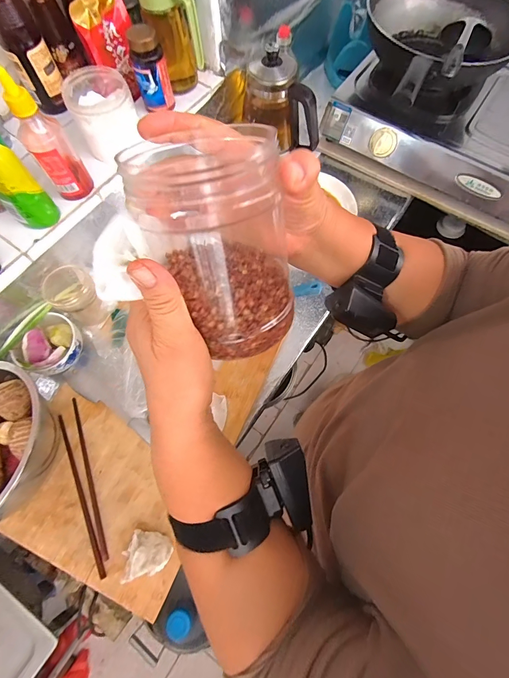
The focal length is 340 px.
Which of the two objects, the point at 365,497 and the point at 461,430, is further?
the point at 365,497

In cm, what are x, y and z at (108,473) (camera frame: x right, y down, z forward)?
(-22.5, 20.8, 53.5)

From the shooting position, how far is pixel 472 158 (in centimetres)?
65.8

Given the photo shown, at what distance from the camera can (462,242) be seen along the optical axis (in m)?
1.005

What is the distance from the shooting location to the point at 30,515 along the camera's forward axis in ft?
1.692

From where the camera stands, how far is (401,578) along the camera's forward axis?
19.6 centimetres

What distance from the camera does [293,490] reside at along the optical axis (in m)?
0.275

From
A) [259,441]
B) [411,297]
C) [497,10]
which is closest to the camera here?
[411,297]

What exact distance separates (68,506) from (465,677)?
0.536 metres

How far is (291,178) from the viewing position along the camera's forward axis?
0.661 ft

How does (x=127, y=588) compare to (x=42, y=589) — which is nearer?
(x=127, y=588)

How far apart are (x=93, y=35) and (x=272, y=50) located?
29.8 cm

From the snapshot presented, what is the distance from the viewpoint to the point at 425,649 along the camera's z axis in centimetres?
16.9

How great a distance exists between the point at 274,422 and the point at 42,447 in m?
0.945

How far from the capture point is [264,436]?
129.9cm

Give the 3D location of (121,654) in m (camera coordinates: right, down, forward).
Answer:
(-0.429, 1.021, 1.125)

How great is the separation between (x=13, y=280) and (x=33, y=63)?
350 millimetres

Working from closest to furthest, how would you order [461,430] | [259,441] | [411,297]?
[461,430] → [411,297] → [259,441]

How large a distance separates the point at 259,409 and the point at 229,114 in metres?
0.630

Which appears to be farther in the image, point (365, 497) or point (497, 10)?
point (497, 10)

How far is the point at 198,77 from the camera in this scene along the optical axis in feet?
2.140

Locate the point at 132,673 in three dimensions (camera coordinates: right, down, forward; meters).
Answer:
(-0.389, 1.074, 1.115)

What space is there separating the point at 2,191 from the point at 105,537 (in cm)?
50.5
